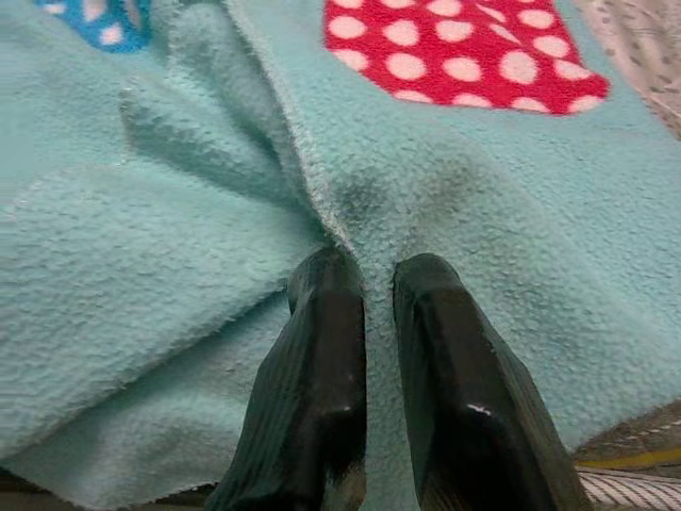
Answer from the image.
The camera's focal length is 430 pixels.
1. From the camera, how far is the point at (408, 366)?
7.5cm
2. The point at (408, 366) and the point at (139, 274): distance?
5.9cm
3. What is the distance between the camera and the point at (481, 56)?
15.0cm
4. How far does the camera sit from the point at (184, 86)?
11.1cm
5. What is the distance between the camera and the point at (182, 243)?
9.5cm
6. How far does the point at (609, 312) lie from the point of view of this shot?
9.7cm
